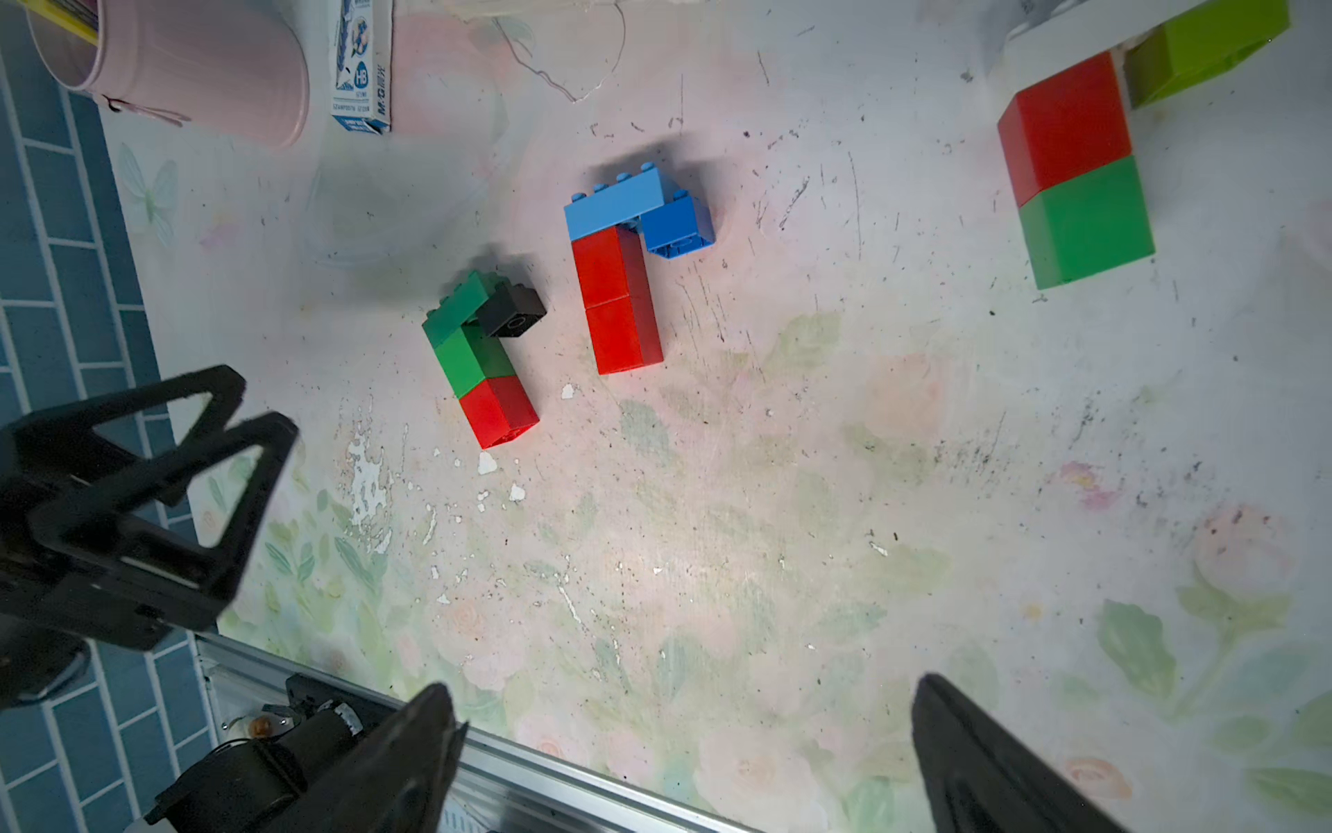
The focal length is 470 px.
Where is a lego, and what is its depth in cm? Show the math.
Pixel: (1061, 125)
Edges: (1040, 82), (1084, 174)
Size in pixels = sqrt((1084 - 1040)^2 + (174 - 82)^2) = 102 px
Actual size ≈ 4.0 cm
Distance = focal length * actual size / size in pixels = 470 * 4.0 / 102 = 18.4 cm
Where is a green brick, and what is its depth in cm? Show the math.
Pixel: (1084, 221)
Edges: (1071, 180), (1102, 270)
Size in pixels = sqrt((1102 - 1071)^2 + (270 - 180)^2) = 95 px
Actual size ≈ 3.8 cm
Distance = focal length * actual size / size in pixels = 470 * 3.8 / 95 = 18.8 cm
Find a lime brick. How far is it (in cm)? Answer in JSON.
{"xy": [1195, 47], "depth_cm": 17.5}
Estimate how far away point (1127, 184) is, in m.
0.19
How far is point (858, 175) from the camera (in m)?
0.25
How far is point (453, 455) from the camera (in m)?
0.40
